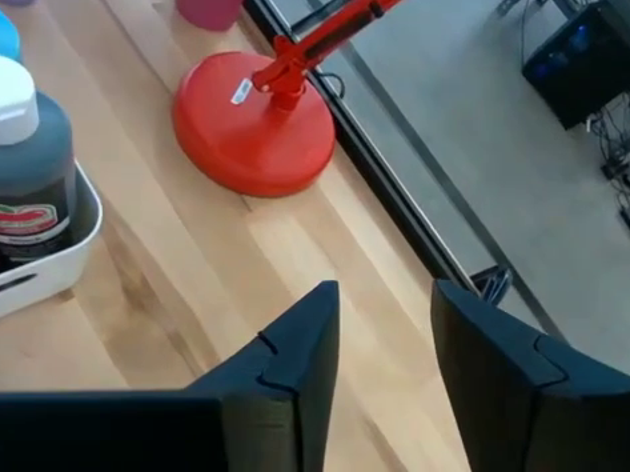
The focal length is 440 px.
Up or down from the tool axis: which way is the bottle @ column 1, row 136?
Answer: up
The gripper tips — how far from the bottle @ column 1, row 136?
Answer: 163 mm
